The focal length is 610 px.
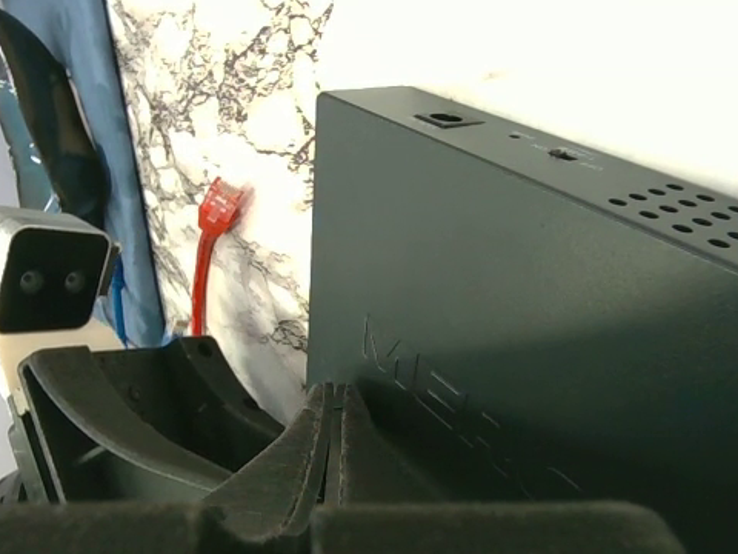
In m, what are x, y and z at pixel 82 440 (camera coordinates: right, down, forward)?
(-0.094, 0.054, 0.193)

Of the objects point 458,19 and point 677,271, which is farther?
point 458,19

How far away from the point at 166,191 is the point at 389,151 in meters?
0.225

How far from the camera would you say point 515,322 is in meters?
0.099

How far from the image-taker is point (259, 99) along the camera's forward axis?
20.9cm

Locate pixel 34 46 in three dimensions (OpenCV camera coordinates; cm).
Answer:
(-21.3, -14.6, 38.8)

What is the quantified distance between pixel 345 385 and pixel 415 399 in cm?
2.2

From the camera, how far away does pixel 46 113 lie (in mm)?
390

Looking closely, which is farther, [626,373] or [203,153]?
[203,153]

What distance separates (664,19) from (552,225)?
38mm

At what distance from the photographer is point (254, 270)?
0.246 metres

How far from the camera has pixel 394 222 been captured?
12.1cm

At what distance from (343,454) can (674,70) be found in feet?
0.262

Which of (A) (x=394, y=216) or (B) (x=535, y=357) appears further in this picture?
(A) (x=394, y=216)

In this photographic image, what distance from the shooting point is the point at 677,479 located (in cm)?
7.9

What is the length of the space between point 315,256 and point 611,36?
80 millimetres

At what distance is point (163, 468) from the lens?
0.582 feet

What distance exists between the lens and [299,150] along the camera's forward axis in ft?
0.641

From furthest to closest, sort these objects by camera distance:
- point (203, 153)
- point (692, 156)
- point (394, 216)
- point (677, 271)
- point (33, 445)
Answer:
point (203, 153)
point (33, 445)
point (394, 216)
point (692, 156)
point (677, 271)

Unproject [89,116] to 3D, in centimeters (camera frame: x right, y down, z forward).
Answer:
(-17.4, -10.0, 37.9)

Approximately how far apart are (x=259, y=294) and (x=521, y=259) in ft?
0.547

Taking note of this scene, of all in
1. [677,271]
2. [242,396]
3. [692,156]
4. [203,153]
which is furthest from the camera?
[203,153]

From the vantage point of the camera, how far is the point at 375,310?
0.437 ft
